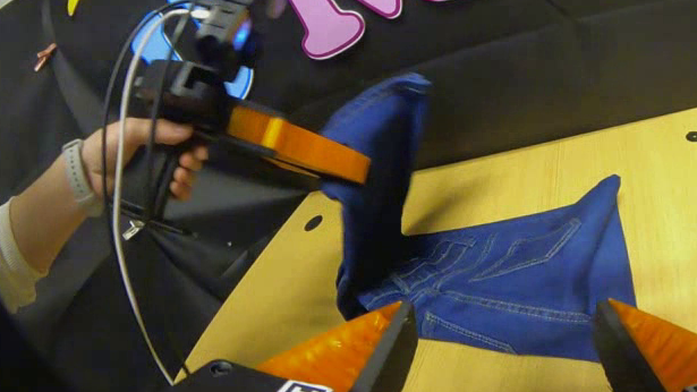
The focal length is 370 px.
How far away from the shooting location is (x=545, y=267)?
32.0cm

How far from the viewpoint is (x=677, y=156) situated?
311 millimetres

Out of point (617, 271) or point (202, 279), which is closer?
point (617, 271)

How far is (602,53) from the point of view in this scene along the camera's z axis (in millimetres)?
344

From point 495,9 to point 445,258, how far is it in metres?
0.40

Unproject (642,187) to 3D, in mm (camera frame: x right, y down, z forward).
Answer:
(346, -1, 330)

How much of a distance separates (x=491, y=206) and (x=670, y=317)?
0.33 metres

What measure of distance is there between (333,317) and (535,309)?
0.33m

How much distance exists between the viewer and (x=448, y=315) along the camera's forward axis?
0.37 m

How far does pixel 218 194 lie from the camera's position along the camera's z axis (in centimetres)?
107.7

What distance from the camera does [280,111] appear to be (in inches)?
27.58

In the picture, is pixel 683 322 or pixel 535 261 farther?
pixel 535 261

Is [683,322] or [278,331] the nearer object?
[683,322]

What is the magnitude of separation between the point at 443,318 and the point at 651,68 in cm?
45.3

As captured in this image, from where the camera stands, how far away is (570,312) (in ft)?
0.91

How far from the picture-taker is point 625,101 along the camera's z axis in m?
0.38

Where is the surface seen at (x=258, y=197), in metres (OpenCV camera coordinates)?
(-0.278, 0.012, 1.094)
